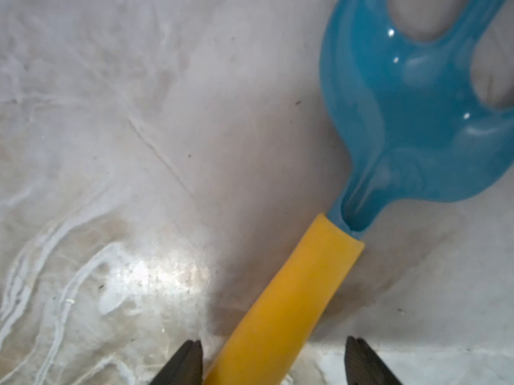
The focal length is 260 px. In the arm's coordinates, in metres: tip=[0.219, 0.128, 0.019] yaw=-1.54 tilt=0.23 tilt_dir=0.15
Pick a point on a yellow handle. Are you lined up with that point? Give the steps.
Yellow handle: pixel (284, 308)
Where the gripper would land: (277, 352)
Error right in the picture ~ 0.003 m
Error up in the picture ~ 0.019 m
Picture right, in the arm's axes = (cos(yaw), sin(yaw)) = (cos(-1.54), sin(-1.54)) = (0.031, -1.000)
Picture up, in the arm's axes = (-sin(yaw), cos(yaw)) = (1.000, 0.031)
Move = error right * picture right + error up * picture up = 0.003 * (0.031, -1.000) + 0.019 * (1.000, 0.031) = (0.019, -0.002) m
Goal = tip + move = (0.219, 0.128) + (0.019, -0.002) = (0.238, 0.126) m
Length of the move = sqrt(0.019**2 + (-0.002)**2) = 0.019 m
Lined up (within 0.02 m)? 0.019 < 0.02, so yes
